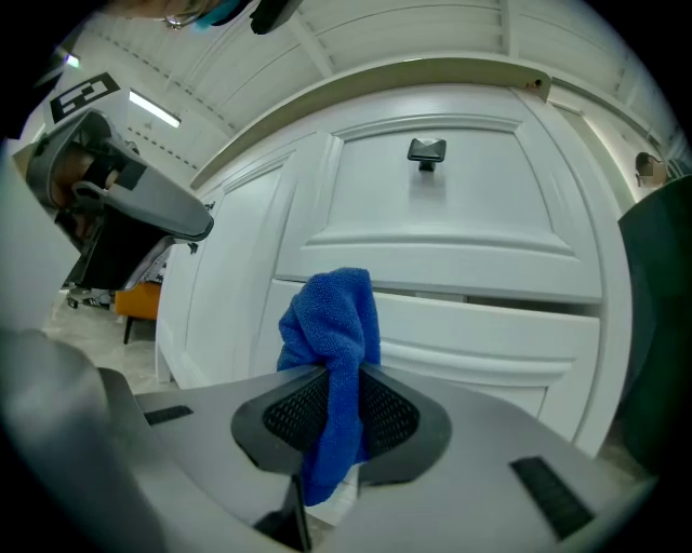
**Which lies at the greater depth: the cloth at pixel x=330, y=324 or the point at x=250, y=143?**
The point at x=250, y=143.

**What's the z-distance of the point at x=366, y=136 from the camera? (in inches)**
6.0 in.

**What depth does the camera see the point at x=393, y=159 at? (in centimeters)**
13.4 cm.

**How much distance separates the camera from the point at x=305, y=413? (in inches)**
2.8 in.

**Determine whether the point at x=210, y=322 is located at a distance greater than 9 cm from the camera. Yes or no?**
Yes.

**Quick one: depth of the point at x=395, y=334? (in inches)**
4.0 in.

